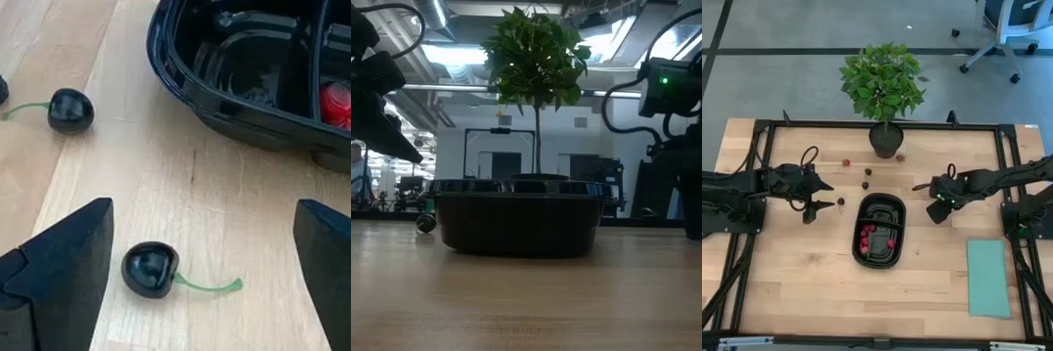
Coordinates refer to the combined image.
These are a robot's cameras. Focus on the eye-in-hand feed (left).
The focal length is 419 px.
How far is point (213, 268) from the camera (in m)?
0.200
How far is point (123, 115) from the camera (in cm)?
25.1
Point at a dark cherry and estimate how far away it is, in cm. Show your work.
Location: (149, 267)
Edge pixels: (142, 295), (155, 241)
Size in the image = √((155 - 142)² + (295 - 241)²) = 56 px
True size ≈ 2.3 cm
Distance from the camera = focal length · true size / size in the image = 419 · 2.3 / 56 = 17.2 cm
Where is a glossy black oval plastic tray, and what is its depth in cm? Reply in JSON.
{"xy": [270, 134], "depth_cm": 20.1}
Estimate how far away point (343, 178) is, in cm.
23.3
